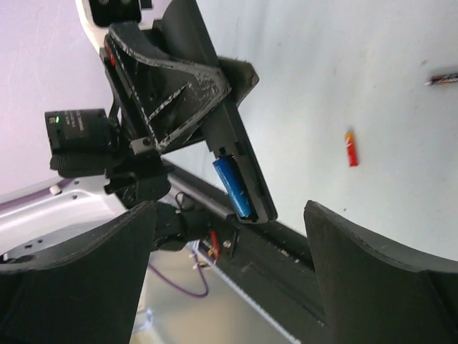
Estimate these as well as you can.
Query: How far away along the pointing direction is the red-orange battery near (351, 142) from the gripper fingertips? Roughly is fine.
Result: 17 centimetres
Query: how far forward must the claw go to be level with the blue battery near (225, 164)
Roughly is fine.
Result: 4 centimetres
Query: Please report the left/right offset of the red-orange battery near (351, 142) from the gripper. Roughly is fine.
Result: 15 centimetres right
Query: Would the tool's pointing direction hit within 2.9 centimetres of the blue battery near (225, 164)?
Result: yes
